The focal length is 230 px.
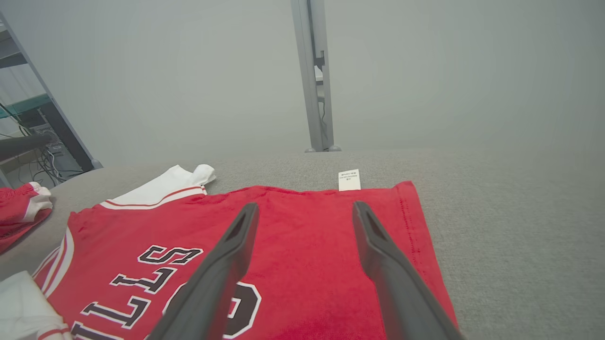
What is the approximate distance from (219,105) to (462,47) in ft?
2.205

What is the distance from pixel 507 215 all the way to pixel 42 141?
2.159 metres

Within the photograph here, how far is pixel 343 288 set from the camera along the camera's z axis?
185 millimetres

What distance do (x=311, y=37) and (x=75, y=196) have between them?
0.607 meters

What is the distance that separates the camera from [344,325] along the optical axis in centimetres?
16.2

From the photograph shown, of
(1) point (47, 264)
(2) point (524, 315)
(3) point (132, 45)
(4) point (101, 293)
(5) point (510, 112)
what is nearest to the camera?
(2) point (524, 315)

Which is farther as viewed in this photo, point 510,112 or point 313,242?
point 510,112

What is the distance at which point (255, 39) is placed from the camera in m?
0.619

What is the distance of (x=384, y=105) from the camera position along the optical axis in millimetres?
645

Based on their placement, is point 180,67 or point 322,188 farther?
point 180,67

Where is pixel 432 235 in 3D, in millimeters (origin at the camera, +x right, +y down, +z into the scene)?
(121, 60, 220)

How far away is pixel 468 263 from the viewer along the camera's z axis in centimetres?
19.2

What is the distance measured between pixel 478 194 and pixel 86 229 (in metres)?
0.486

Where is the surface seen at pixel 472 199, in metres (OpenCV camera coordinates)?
(0.186, 0.031, 0.258)

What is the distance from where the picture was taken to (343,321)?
6.48 inches

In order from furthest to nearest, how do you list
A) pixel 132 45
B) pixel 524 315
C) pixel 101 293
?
pixel 132 45 → pixel 101 293 → pixel 524 315

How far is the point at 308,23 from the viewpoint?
1.903ft

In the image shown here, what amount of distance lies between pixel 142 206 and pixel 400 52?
62.1 centimetres

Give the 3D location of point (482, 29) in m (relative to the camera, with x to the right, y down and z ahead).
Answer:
(0.399, -0.317, 0.508)

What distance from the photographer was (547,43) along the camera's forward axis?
19.33 inches

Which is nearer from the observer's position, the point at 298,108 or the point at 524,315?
the point at 524,315

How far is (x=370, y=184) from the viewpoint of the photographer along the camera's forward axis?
307 mm

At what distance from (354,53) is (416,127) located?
0.263 meters
